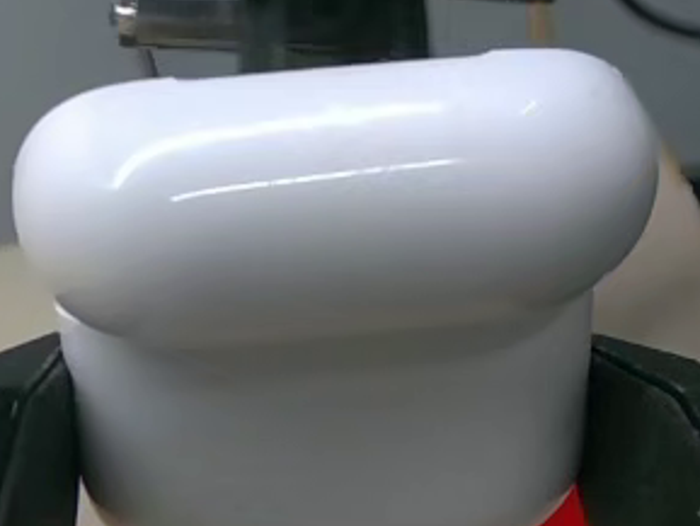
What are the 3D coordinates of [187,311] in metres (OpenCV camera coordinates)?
(-0.013, 0.004, 0.073)

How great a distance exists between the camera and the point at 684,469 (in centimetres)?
7.7

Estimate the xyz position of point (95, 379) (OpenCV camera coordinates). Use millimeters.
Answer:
(-23, 11, 84)

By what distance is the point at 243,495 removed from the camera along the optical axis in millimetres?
88

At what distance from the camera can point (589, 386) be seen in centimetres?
9.3

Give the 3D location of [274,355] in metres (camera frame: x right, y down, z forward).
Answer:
(-0.007, 0.008, 0.083)

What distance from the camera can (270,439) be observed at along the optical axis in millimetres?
86

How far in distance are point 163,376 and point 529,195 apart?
34 mm

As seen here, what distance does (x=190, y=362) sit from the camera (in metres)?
0.08

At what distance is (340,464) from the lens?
8.8 centimetres

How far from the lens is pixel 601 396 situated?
9.1 cm

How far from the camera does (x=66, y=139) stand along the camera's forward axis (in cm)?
7.3

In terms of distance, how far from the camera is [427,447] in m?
0.09

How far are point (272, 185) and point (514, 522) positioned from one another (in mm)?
43

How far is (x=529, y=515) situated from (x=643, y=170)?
0.04m

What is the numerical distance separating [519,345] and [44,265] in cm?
4.1
